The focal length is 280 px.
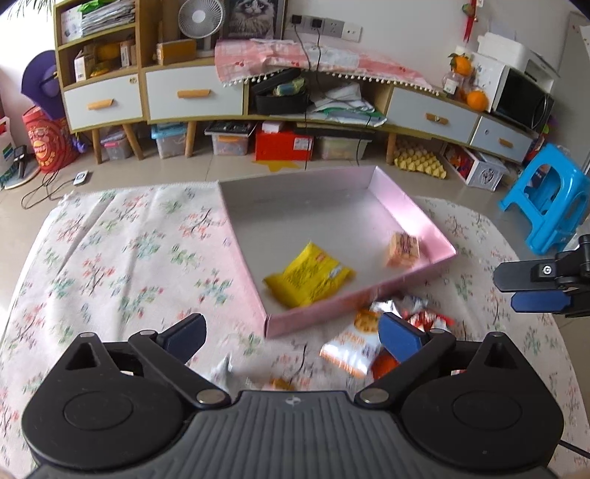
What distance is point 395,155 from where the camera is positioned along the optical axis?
1195 millimetres

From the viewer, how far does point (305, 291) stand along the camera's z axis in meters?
0.261

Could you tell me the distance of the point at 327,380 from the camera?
224 millimetres

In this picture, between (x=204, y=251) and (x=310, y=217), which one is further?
(x=310, y=217)

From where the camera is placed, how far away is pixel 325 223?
371 mm

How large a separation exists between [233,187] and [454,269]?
32.2 cm

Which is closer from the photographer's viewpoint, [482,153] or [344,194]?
[344,194]

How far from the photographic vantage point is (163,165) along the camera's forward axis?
1008 millimetres

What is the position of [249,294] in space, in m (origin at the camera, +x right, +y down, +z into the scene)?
(-0.045, 0.053, 0.265)

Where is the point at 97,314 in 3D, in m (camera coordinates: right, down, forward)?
(-0.208, 0.076, 0.230)

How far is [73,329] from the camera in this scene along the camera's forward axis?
211mm

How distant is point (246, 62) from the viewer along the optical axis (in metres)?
0.792

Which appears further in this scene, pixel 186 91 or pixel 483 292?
pixel 186 91

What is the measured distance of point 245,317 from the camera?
25.9 cm

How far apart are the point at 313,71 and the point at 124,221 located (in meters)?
0.859

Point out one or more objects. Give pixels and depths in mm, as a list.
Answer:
- small pink packet [402, 249]: 325 mm
- shallow pink box [409, 206]: 371 mm
- yellow packet [309, 277]: 272 mm
- flowered cloth [127, 251]: 293 mm
- long cabinet [190, 95]: 836 mm

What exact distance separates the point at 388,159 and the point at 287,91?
1.860 feet

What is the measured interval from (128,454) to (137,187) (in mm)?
422
